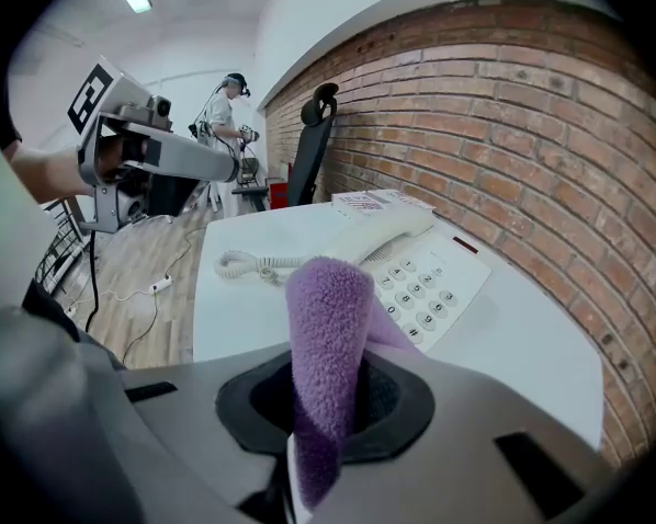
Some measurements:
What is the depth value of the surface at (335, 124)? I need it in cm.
73.3
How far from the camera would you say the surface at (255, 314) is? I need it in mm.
176
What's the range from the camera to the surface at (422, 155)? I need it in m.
0.421
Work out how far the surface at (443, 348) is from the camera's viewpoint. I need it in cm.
13.8
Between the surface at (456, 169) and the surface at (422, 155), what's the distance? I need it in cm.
12.3
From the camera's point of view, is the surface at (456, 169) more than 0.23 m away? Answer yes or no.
Yes.
